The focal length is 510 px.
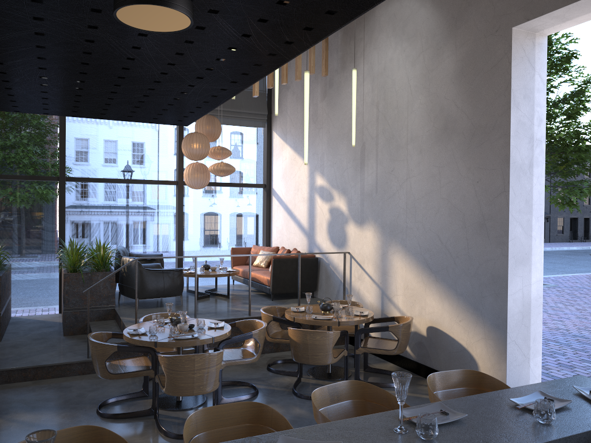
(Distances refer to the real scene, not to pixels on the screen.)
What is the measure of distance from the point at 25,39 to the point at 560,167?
50.1 ft

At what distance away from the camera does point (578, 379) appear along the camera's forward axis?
273 centimetres

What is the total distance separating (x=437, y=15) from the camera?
6.01 m

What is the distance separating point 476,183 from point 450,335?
5.72 ft

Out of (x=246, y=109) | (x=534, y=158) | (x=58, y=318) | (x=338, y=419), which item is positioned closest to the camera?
(x=338, y=419)

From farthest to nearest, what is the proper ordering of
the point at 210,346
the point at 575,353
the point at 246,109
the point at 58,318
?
the point at 246,109
the point at 58,318
the point at 575,353
the point at 210,346

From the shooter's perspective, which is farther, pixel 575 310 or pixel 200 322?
pixel 575 310

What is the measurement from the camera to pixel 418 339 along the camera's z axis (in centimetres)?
631

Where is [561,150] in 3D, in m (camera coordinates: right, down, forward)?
(7.17, -1.90, 13.77)

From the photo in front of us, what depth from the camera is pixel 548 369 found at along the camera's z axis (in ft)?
22.1

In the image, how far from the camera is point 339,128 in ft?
26.5

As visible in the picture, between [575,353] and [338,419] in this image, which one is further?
[575,353]

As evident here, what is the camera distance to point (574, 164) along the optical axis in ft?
48.1

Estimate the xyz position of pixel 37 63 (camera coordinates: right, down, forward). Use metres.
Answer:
(-0.59, -0.36, 1.16)

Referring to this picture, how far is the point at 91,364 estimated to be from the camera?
20.3 feet

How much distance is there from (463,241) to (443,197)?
597 millimetres

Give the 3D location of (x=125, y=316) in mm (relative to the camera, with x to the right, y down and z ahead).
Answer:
(-2324, 1298, 6999)

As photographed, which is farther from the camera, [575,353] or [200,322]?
[575,353]

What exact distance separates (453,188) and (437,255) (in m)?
0.81

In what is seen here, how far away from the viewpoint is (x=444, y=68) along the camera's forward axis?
590 cm

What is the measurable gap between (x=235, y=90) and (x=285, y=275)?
7.08 meters

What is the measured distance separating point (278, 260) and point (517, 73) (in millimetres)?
4554

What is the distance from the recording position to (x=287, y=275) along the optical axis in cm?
837
